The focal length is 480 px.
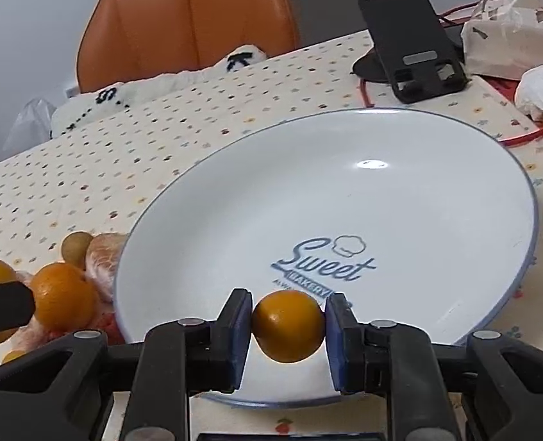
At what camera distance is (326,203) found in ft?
0.926

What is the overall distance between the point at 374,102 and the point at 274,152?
130 mm

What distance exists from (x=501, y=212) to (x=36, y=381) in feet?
0.645

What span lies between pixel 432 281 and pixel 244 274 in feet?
0.327

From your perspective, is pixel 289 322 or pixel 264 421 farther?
pixel 264 421

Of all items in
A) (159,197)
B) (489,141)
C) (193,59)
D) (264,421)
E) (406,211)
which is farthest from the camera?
(193,59)

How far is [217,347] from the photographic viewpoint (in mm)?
104

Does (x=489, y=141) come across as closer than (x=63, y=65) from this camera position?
Yes

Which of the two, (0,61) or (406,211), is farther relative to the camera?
(0,61)

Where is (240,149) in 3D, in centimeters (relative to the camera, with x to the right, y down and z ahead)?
(-2.0, -4.6, 30.4)

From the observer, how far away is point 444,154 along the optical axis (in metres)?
0.252

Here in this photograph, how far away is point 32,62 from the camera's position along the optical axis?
5.313 feet

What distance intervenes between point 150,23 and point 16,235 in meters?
0.599

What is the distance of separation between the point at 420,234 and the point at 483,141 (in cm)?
6.0

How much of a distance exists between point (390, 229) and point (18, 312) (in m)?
0.186

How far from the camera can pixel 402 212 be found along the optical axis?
10.06 inches

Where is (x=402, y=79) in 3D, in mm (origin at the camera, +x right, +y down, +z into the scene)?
(110, -118, 380)

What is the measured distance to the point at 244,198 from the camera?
29.5 centimetres

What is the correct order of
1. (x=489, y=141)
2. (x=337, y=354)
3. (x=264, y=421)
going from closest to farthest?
(x=337, y=354), (x=264, y=421), (x=489, y=141)

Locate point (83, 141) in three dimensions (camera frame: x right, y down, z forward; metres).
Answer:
(-0.221, -0.089, 0.524)

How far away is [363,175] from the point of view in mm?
284

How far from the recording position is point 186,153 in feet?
1.332

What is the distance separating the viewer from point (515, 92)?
1.105ft
